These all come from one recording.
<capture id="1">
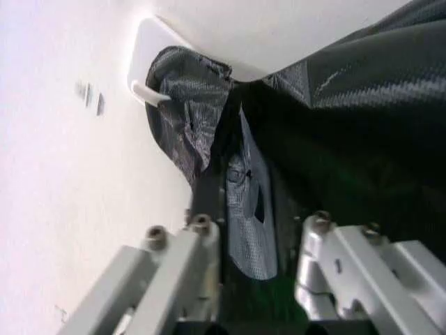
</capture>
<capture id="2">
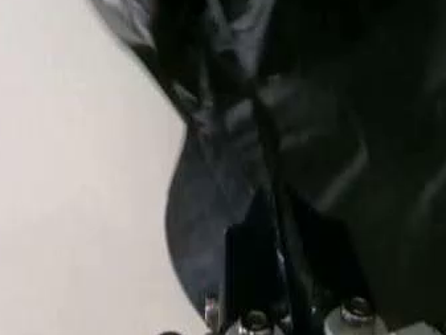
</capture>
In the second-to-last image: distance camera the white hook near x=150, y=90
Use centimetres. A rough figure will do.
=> 13 cm
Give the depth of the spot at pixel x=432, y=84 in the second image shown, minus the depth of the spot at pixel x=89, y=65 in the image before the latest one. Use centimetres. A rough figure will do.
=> 7 cm
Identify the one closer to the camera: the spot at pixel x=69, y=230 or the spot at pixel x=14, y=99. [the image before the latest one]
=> the spot at pixel x=14, y=99
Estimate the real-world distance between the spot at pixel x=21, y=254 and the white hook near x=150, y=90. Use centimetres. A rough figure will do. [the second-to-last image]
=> 32 cm
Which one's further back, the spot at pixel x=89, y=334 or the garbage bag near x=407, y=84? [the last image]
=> the spot at pixel x=89, y=334
